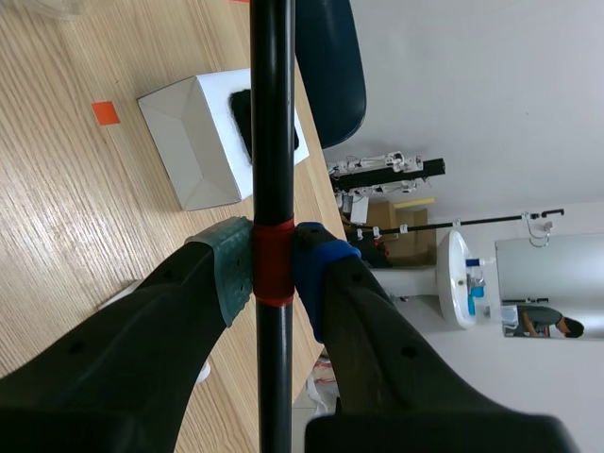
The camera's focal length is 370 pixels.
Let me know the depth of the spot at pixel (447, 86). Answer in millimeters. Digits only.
1531
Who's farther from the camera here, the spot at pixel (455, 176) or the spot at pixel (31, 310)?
spot at pixel (455, 176)
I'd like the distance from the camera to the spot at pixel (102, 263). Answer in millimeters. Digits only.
297
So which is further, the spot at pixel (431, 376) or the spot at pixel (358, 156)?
spot at pixel (358, 156)
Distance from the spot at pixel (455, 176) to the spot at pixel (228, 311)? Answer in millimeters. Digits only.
2124
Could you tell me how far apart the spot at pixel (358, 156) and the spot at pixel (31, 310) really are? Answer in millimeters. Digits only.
1882
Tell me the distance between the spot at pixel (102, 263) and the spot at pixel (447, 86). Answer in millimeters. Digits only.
1567
